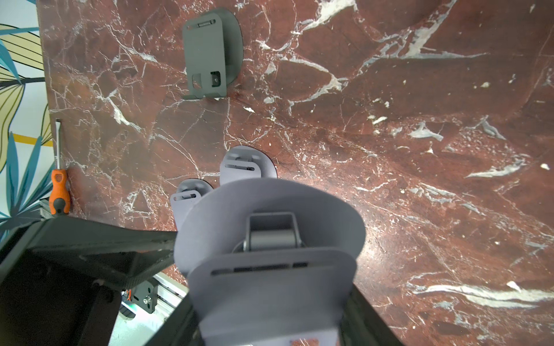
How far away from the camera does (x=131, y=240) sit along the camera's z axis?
11.1cm

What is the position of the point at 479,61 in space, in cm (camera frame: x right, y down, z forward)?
(16.8, -8.2, 15.7)

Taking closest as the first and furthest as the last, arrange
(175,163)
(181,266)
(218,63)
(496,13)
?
1. (181,266)
2. (496,13)
3. (218,63)
4. (175,163)

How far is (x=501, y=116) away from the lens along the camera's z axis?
0.519 feet

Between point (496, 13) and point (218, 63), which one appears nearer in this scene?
point (496, 13)

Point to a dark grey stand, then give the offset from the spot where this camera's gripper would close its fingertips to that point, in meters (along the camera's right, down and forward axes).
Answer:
(209, 54), offset (-0.073, -0.175, 0.129)

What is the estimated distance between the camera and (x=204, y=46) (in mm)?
224

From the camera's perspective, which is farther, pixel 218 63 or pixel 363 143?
pixel 218 63

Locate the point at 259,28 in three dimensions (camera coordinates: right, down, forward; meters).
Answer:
(-0.014, -0.147, 0.217)

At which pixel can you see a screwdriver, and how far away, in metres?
(59,192), 0.417 metres

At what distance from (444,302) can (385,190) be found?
0.121 meters

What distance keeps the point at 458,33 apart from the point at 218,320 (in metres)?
0.249

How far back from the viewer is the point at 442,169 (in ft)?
0.586

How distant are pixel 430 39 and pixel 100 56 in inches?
17.81

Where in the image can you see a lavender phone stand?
(270, 287)

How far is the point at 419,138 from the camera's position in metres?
0.181

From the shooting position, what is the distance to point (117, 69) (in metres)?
0.312

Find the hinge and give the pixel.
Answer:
[271,236]

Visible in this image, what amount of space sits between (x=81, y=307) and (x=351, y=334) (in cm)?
15.3

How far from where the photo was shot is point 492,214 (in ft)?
0.561

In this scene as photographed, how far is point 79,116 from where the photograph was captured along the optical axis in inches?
14.64
